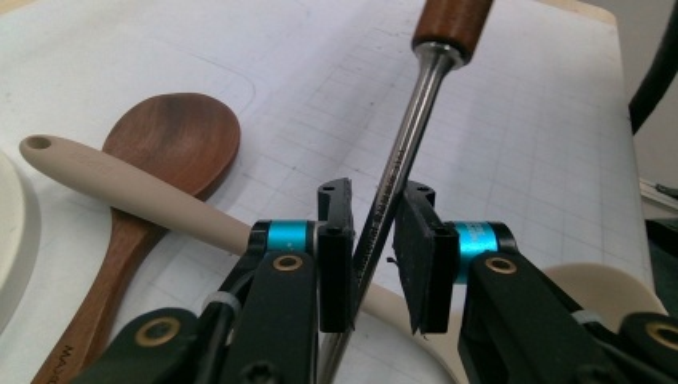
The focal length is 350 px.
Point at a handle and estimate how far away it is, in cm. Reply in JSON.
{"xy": [79, 165], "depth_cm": 16.5}
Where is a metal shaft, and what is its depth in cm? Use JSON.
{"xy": [438, 56], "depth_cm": 9.6}
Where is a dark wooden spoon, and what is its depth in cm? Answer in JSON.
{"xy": [175, 136], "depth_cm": 21.2}
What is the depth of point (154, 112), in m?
0.216
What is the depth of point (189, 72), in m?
0.265
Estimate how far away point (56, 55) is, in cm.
26.1
